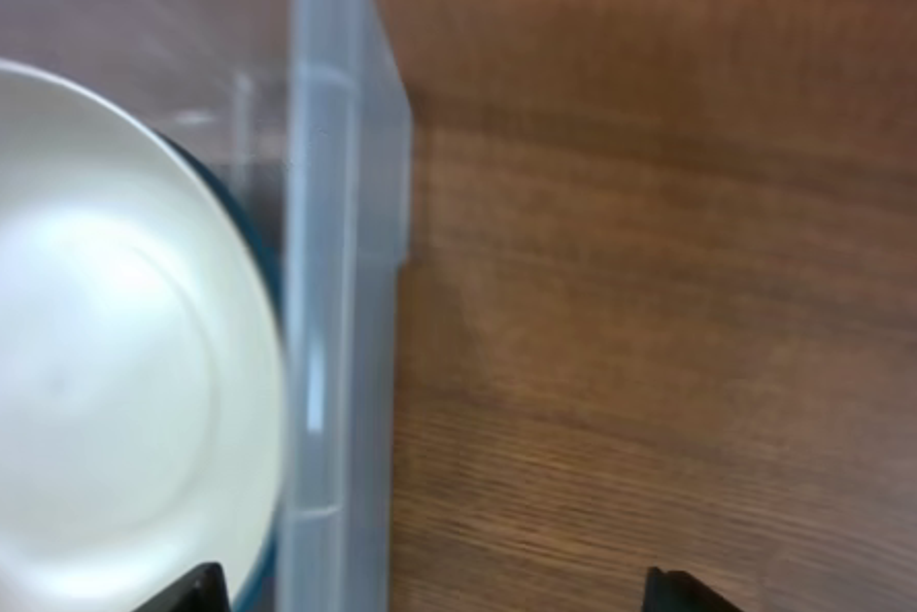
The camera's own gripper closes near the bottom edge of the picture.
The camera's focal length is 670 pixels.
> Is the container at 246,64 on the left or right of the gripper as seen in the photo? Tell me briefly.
I'd say left.
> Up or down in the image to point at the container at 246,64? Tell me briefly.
Looks like up.
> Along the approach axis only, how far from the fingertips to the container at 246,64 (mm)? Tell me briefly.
Close to 222 mm.
